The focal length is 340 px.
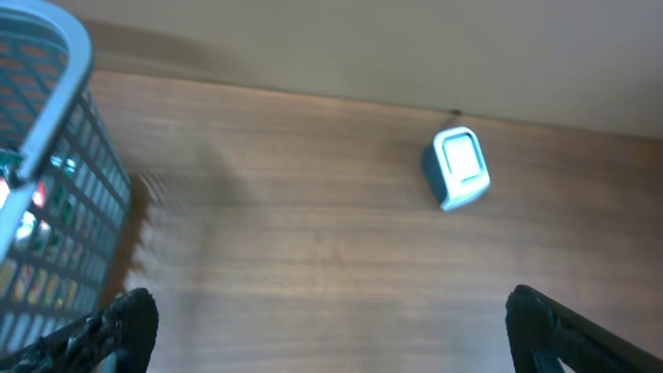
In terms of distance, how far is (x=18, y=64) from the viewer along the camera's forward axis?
0.339 metres

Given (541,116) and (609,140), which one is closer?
(541,116)

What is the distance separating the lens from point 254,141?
60.3 cm

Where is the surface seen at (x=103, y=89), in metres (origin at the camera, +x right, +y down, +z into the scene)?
(-0.409, -0.174, 0.593)

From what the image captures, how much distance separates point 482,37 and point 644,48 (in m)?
0.267

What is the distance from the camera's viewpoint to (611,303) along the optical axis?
0.589m

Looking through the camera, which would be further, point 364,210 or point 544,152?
point 544,152

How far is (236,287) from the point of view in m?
0.494

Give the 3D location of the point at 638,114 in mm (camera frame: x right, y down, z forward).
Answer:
(640, -153, 696)

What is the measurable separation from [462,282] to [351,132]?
33.2cm

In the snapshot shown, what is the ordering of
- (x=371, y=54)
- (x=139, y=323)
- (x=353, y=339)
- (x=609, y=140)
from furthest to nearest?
(x=609, y=140) → (x=371, y=54) → (x=353, y=339) → (x=139, y=323)

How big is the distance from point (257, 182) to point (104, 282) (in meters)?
0.258

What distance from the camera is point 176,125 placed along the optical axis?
0.589 metres

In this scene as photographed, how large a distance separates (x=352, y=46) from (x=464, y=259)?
1.330ft

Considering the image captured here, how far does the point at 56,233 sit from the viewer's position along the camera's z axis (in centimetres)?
31.2

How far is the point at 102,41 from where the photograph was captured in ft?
1.813

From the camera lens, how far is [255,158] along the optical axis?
589 mm

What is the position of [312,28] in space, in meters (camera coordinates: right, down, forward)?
(-0.032, -0.247, 0.521)

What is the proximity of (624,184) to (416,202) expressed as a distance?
1.589 ft

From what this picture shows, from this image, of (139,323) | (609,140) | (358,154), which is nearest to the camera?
(139,323)

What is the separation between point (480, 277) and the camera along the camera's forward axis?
0.567 m

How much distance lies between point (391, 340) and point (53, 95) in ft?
1.610

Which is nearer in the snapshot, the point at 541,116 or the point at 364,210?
the point at 364,210
